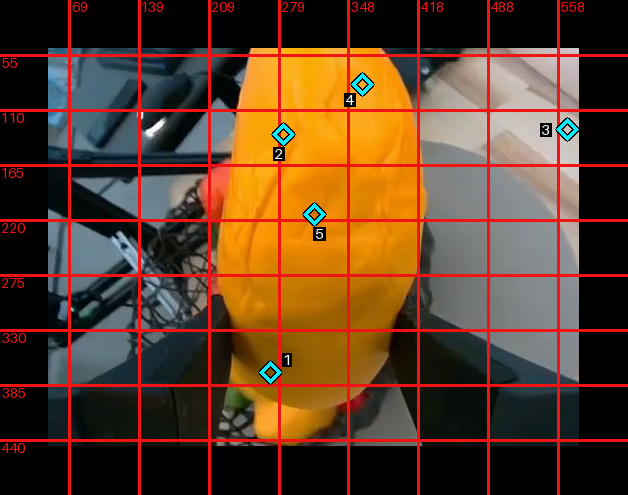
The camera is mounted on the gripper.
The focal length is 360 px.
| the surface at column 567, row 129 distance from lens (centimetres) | 35.4 |
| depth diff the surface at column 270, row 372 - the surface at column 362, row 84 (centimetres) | 2.0 |
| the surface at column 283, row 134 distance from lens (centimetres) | 7.8 |
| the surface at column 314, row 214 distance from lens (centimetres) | 8.1 |
